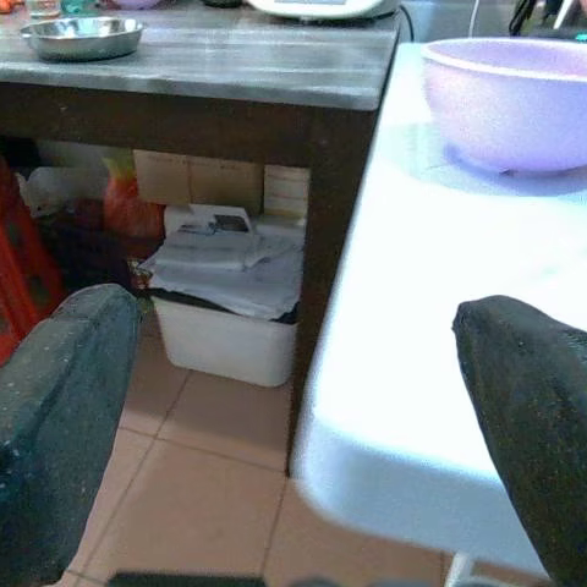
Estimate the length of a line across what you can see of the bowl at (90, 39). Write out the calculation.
Physical size ≈ 13.3 cm
Endpoints: (26, 39), (138, 39)
Apparent size = 138 - 26 = 112 px
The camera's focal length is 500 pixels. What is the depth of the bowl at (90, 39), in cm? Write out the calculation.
Depth = focal length * physical size / apparent size = 500 * 13.3 / 112 = 59.4 cm
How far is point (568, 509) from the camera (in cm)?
6.7
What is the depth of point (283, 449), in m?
0.99
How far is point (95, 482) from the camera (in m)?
0.08
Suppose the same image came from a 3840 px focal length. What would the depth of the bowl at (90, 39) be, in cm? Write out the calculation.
Depth = focal length * physical size / apparent size = 3840 * 13.3 / 112 = 456.0 cm
